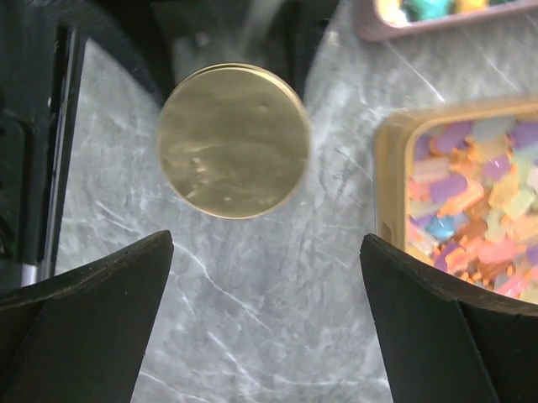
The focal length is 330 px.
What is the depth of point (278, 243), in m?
0.274
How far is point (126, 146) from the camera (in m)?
0.242
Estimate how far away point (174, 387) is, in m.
0.323
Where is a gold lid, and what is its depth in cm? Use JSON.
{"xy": [234, 133], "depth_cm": 17.3}
